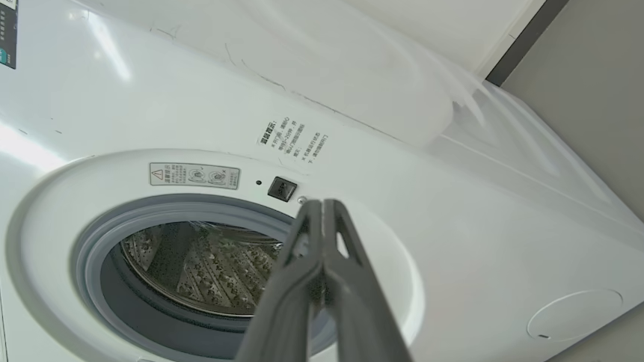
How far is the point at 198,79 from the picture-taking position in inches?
10.43

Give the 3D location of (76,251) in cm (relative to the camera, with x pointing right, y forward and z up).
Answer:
(-27.5, 40.2, -7.9)

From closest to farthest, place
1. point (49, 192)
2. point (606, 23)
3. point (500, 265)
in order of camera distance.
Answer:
point (49, 192)
point (500, 265)
point (606, 23)

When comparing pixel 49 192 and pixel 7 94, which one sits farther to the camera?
pixel 49 192

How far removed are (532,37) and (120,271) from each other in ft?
3.096

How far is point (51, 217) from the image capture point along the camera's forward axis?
1.204 feet

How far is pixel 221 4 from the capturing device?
13.97 inches

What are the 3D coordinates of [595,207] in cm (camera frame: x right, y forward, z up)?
(32.3, 43.1, -3.1)

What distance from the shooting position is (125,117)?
0.926ft

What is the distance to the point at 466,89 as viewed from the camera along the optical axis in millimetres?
630

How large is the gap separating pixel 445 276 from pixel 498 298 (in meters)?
0.082

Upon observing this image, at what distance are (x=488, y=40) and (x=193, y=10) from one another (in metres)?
0.750

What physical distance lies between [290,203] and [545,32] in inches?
31.19

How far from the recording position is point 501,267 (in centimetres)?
39.0

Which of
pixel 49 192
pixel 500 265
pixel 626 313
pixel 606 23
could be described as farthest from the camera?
pixel 606 23

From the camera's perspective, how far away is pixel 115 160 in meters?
0.326

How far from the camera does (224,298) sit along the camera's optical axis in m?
0.771

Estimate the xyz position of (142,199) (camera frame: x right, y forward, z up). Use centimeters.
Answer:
(-17.7, 35.8, -1.8)

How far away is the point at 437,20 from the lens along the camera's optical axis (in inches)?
32.57

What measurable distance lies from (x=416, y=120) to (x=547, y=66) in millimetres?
610

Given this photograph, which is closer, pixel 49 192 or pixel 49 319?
pixel 49 192

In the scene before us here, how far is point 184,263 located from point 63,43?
0.617 meters

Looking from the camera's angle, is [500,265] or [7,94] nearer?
[7,94]
